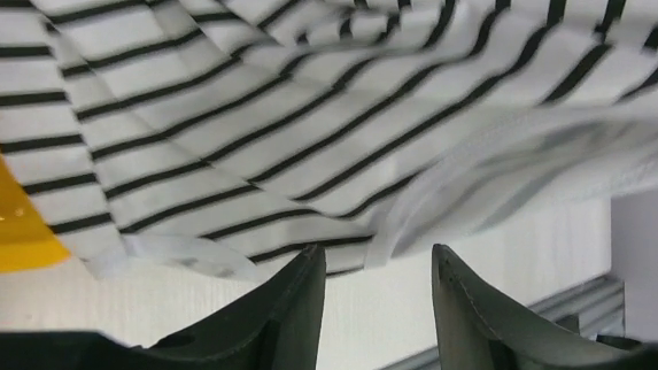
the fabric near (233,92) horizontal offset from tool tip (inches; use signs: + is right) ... -3
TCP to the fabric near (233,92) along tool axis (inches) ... 4
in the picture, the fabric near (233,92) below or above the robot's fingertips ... above
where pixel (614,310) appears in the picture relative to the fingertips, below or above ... below
